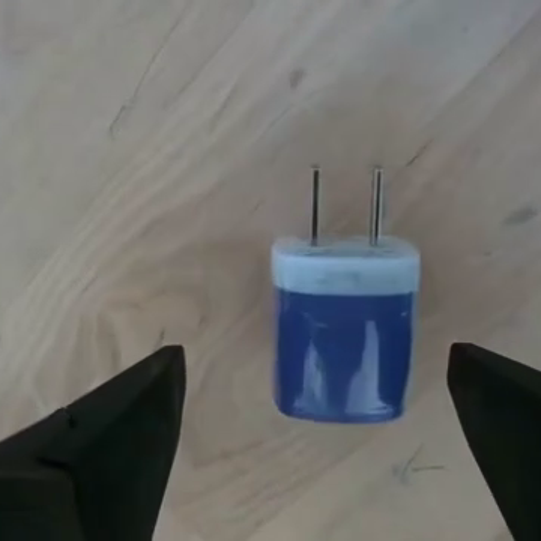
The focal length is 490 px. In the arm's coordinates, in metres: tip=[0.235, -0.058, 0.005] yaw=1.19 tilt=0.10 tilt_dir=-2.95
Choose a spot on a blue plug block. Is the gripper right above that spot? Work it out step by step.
Blue plug block: at (341, 344)
Going straight down, the gripper lands at: (315, 360)
Gap right in the image ≈ 0.006 m
Gap up in the image ≈ 0.008 m
Image right, in the arm's axes = (cos(yaw), sin(yaw)) = (cos(1.19), sin(1.19)) = (0.372, 0.928)
Image up, in the arm's axes = (-sin(yaw), cos(yaw)) = (-0.928, 0.372)
Move = gap right × image right + gap up × image up = 0.006 × (0.372, 0.928) + 0.008 × (-0.928, 0.372) = (-0.005, 0.009) m
Goal = tip + move = (0.235, -0.058) + (-0.005, 0.009) = (0.230, -0.049) m
Length of the move = √((-0.005)² + 0.009²) = 0.010 m
Lined up (within 0.02 m)? 0.010 < 0.02, so yes
